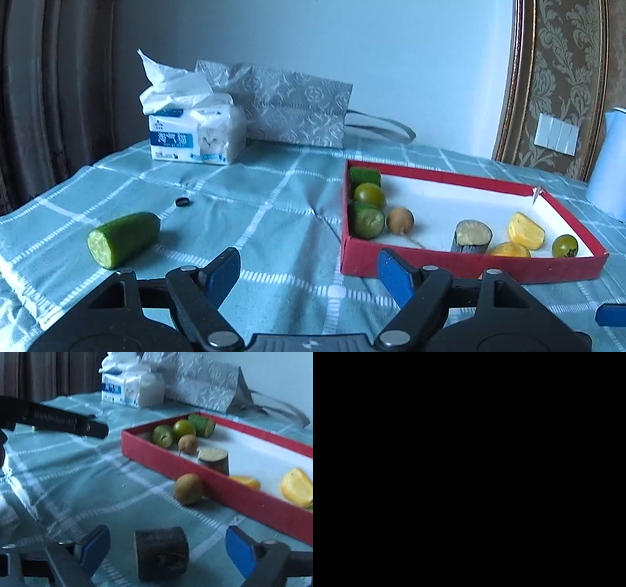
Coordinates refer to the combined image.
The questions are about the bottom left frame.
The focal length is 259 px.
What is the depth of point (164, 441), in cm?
36.1
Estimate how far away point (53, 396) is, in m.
0.969
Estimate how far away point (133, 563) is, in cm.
18.1
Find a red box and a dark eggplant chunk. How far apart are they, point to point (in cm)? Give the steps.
Red box: pixel (250, 501), depth ≈ 23.4 cm
Dark eggplant chunk: pixel (162, 554), depth ≈ 15.8 cm
Offset in the image plane ≈ 8.5 cm
Depth offset = 23.4 - 15.8 = 7.6 cm
Distance = √(offset in the image plane² + depth offset²) = √(8.5² + 7.6²) = 11.4 cm
